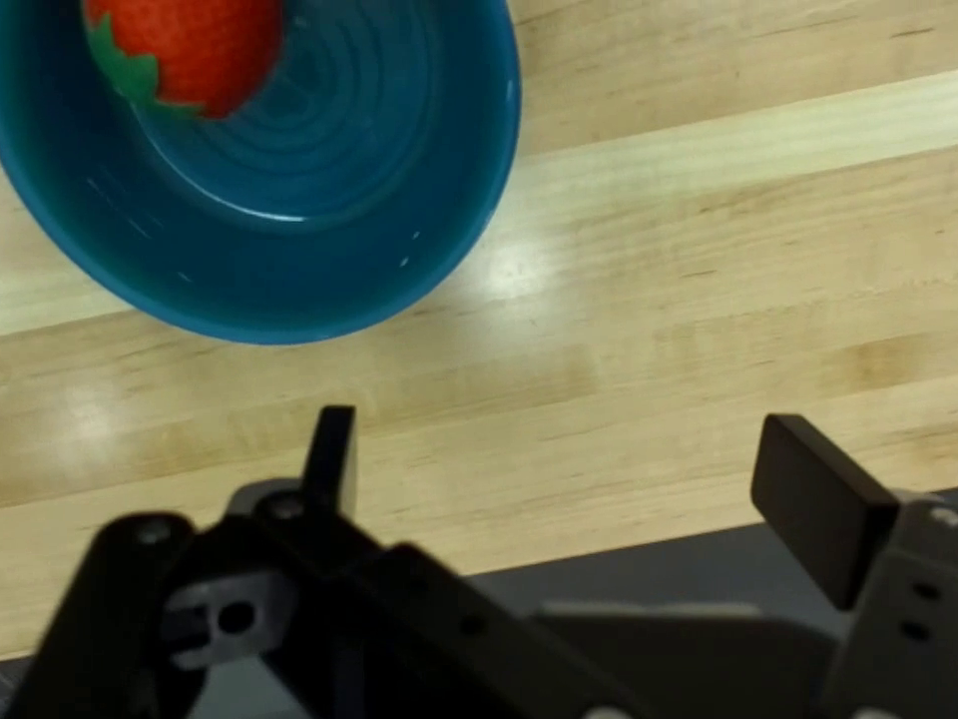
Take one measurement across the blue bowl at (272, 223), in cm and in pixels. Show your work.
True size ≈ 11.9 cm
Edge pixels: (7, 171), (508, 171)
Size in pixels = 508 - 7 = 501 px
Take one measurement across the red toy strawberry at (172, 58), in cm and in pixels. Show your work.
True size ≈ 4.6 cm
Edge pixels: (95, 58), (276, 58)
Size in pixels = 276 - 95 = 181 px
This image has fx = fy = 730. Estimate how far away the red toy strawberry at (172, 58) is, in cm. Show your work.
Depth = focal length * true size / size in pixels = 730 * 4.6 / 181 = 18.6 cm
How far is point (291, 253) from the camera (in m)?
0.234
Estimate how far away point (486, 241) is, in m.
0.264
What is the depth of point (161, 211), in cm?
22.2
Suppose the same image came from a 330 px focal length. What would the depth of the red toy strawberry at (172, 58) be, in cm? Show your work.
Depth = focal length * true size / size in pixels = 330 * 4.6 / 181 = 8.4 cm
